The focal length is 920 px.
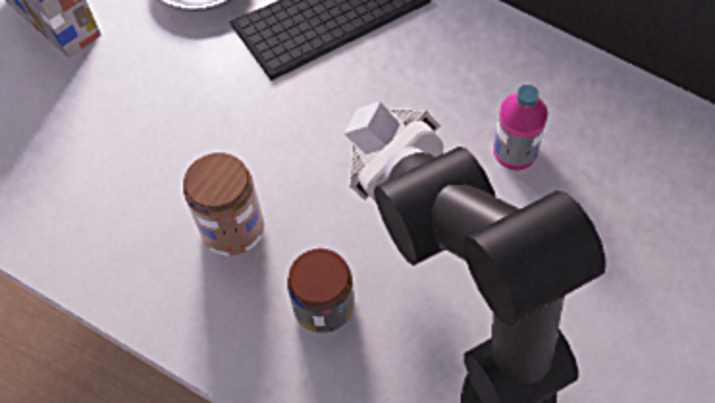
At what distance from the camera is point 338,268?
1.190 metres

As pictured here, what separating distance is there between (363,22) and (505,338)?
2.305 feet

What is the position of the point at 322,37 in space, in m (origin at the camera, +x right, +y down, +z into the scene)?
(-0.053, -0.261, 1.471)

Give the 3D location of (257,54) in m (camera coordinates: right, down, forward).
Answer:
(-0.154, -0.230, 1.462)

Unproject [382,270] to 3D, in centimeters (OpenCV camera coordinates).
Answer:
(3.7, 9.7, 129.7)

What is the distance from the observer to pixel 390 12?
1.495 meters

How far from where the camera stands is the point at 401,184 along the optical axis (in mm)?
952

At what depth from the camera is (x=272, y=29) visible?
1481 mm

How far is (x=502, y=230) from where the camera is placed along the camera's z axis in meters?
0.836

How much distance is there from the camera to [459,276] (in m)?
1.288

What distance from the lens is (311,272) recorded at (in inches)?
46.81

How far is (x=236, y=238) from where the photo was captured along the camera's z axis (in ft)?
4.163

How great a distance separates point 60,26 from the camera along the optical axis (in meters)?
1.428
